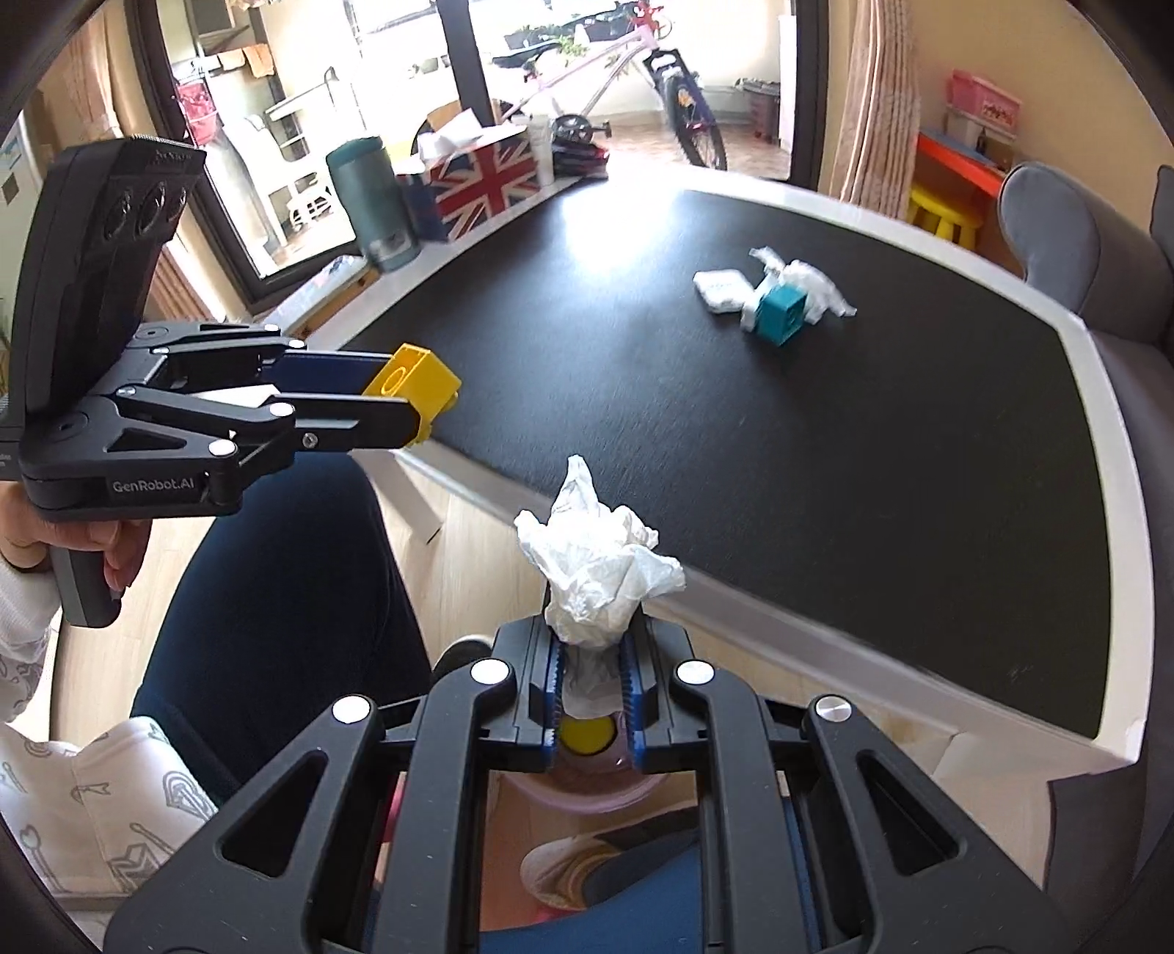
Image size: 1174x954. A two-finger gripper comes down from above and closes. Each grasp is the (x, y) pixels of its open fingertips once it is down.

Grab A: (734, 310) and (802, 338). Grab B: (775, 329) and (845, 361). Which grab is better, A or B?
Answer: A

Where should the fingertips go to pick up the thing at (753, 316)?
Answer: [[740, 297], [836, 324]]

